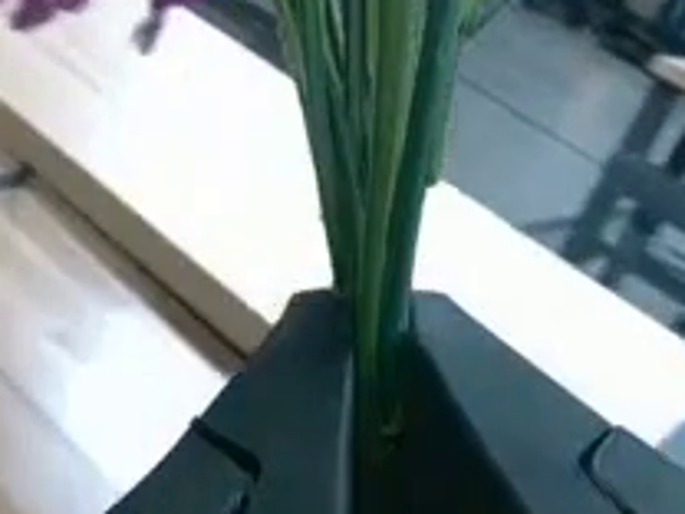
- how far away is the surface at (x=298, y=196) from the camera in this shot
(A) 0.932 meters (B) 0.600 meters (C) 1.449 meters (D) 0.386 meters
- D
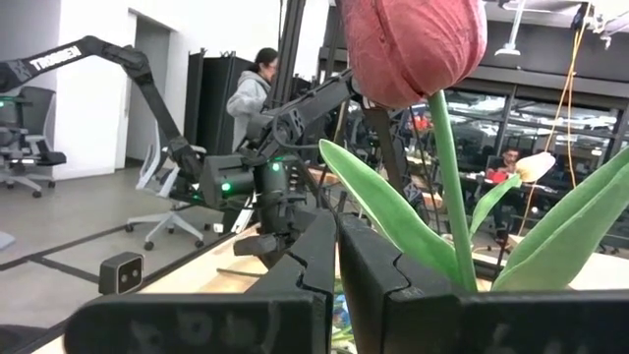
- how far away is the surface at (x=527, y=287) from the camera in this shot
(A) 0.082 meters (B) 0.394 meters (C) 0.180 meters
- A
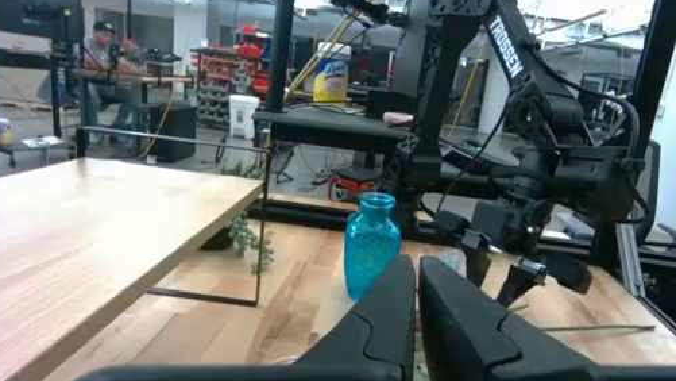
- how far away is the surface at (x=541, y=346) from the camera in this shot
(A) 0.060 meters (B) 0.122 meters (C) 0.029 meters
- A
